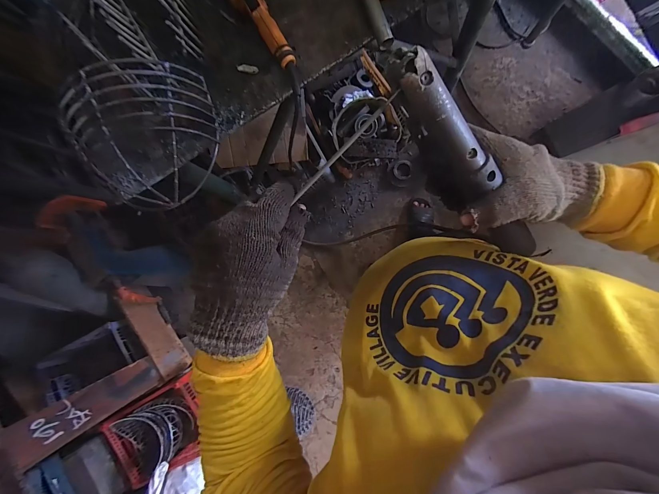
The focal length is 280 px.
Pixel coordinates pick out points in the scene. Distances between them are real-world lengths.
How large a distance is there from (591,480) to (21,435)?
44.90 inches

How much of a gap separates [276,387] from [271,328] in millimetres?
1103

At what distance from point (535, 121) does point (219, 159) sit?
1.306 meters

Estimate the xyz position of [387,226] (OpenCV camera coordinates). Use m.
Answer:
(0.265, -0.093, 1.296)

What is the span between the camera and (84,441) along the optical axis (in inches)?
44.13

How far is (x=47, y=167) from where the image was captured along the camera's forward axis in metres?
1.116

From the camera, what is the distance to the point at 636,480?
11.5 cm

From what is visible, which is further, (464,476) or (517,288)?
(517,288)

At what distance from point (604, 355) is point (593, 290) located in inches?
2.32

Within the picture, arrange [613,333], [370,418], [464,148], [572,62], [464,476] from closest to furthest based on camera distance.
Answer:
[464,476]
[613,333]
[370,418]
[464,148]
[572,62]

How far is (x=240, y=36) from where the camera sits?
0.478 m

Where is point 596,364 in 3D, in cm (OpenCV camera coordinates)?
(14.7, 6.4, 15.5)

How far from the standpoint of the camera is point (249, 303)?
0.232m

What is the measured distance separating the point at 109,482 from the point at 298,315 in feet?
3.277

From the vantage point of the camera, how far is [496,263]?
28.5 cm

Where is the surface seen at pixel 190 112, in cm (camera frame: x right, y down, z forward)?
(-21.6, -21.1, 44.1)

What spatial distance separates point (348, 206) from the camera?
1315mm

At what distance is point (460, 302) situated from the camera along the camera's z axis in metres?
0.262

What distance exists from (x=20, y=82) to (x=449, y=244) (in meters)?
1.521

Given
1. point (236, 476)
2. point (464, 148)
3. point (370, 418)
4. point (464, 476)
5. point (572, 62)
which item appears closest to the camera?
point (464, 476)

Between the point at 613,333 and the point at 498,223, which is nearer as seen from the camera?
the point at 613,333

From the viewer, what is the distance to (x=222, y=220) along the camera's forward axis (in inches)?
9.19
